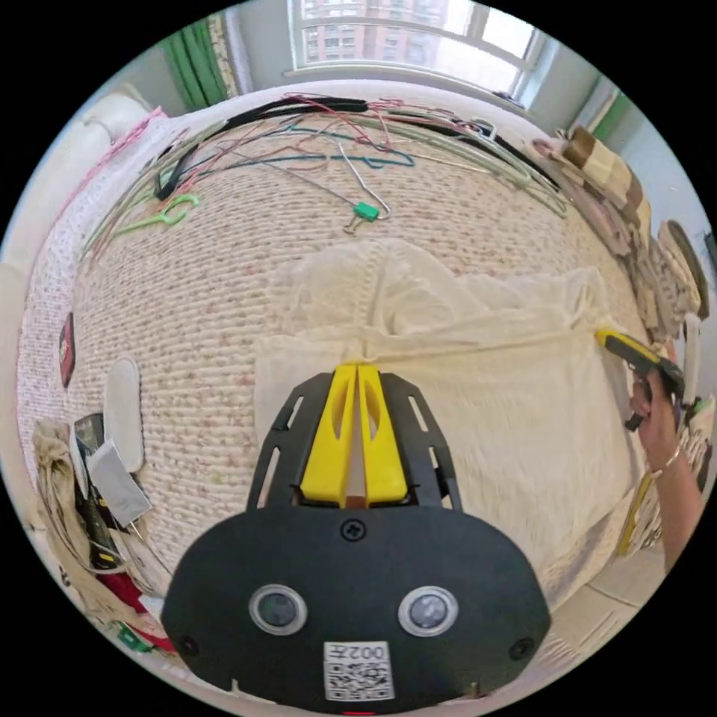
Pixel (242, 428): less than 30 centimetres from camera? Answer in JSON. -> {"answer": true}
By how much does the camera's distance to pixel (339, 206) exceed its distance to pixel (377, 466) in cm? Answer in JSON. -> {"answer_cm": 15.2}
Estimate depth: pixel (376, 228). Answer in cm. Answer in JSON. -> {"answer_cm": 21.8}
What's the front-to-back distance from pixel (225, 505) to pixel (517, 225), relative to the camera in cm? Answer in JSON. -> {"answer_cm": 8.8}
